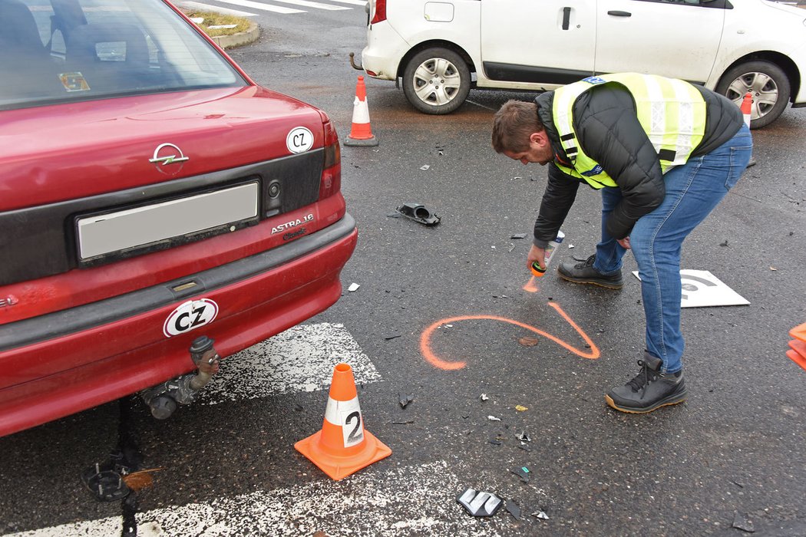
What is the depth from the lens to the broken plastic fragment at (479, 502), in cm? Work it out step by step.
Opposite edges: (456, 498), (498, 509)
Actual size parallel to the image plane ≈ 16.2 cm
Apparent size = √((498 − 456)² + (509 − 498)²) = 43 px
Focal length ≈ 710 px
Distance from the camera = focal length × actual size ÷ apparent size = 710 × 16.2 ÷ 43 = 267.5 cm
